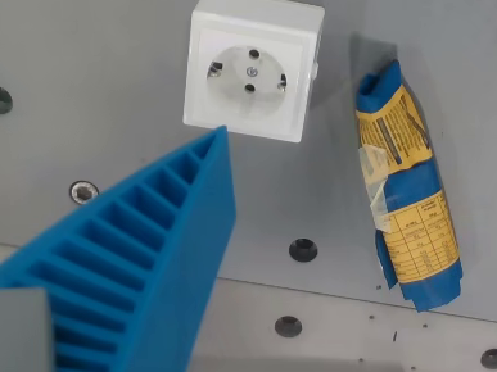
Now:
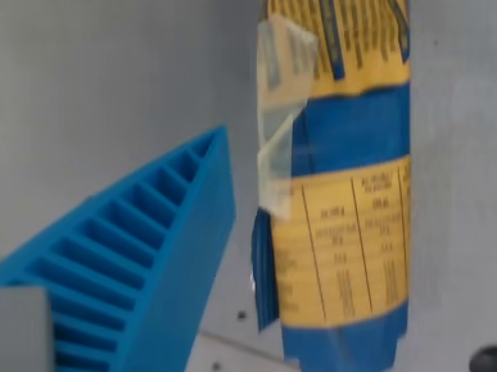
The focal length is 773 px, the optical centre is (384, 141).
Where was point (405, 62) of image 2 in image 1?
[428, 148]
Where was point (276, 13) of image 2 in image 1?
[365, 143]
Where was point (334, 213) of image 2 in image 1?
[412, 224]
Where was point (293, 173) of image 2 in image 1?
[388, 210]
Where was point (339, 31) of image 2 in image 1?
[395, 144]
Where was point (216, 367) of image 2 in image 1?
[371, 317]
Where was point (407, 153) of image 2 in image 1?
[440, 188]
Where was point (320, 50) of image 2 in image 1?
[388, 154]
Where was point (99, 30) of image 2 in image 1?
[285, 163]
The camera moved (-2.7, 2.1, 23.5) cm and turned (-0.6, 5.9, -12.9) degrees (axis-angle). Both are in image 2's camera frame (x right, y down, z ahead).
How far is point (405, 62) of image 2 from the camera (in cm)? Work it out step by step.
In image 1: (428, 148)
Lens distortion: small
Corrected for the turn = (428, 148) rotated by (0.6, -5.9, 12.9) degrees = (347, 141)
Disparity in y = 141 - 62 = 79 px
Pixels from centre = 141 - 141 = 0 px
Depth = (focal length · move down - pixels from centre · move ahead) / disparity = (773 · 2.1 - 0 · 23.5) / 79 = (1623.3 - 0) / 79 = 1623.3 / 79 = 20.5 cm
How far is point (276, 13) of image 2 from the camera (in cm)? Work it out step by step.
In image 1: (365, 143)
Lens distortion: small
Corrected for the turn = (365, 143) rotated by (0.6, -5.9, 12.9) degrees = (286, 122)
Disparity in y = 122 - 13 = 109 px
Pixels from centre = 122 - 141 = -19 px
Depth = (focal length · move down - pixels from centre · move ahead) / disparity = (773 · 2.1 - (-19) · 23.5) / 109 = (1623.3 - (-446.5)) / 109 = 2069.8 / 109 = 19.0 cm
